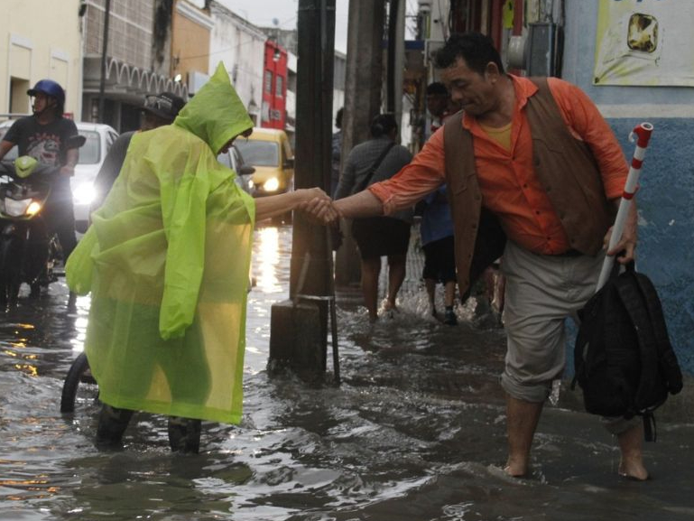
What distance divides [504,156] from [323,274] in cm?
286

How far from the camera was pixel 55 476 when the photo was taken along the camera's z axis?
5.79 metres

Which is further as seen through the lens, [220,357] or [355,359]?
[355,359]

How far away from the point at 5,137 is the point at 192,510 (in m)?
7.10

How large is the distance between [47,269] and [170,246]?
285 inches

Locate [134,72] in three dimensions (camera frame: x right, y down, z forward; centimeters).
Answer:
(-593, -523, 4201)

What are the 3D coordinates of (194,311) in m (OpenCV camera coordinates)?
(-0.57, 0.19, 5.67)

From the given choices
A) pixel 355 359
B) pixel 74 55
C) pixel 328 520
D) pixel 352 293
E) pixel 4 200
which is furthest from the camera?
pixel 74 55

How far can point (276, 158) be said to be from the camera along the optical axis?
3282 cm

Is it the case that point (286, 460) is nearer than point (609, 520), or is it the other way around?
point (609, 520)

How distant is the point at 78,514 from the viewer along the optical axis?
5.16 m

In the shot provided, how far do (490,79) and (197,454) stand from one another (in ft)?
6.42

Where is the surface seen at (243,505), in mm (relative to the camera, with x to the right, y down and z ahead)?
(-375, 883, 5441)

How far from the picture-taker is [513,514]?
17.6ft

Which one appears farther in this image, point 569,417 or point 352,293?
point 352,293

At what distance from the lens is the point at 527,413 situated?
19.6 ft

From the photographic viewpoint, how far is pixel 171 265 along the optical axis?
5.62 m

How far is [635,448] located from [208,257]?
187 cm

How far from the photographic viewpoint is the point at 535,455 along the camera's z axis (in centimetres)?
658

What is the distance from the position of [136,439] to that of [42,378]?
1869 mm

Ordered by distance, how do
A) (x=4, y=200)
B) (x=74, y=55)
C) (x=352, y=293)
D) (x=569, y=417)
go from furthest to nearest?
(x=74, y=55)
(x=352, y=293)
(x=4, y=200)
(x=569, y=417)

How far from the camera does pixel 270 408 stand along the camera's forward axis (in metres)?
7.67

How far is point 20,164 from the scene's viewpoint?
11.6 metres
